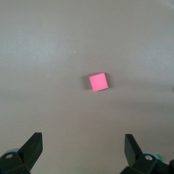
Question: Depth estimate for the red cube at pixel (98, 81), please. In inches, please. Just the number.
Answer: 21.2

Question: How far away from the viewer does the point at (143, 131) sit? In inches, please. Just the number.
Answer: 24.6

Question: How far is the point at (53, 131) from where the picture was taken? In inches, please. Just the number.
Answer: 25.1

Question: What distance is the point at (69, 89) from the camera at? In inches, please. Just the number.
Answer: 23.8

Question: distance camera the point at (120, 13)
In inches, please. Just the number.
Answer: 21.6

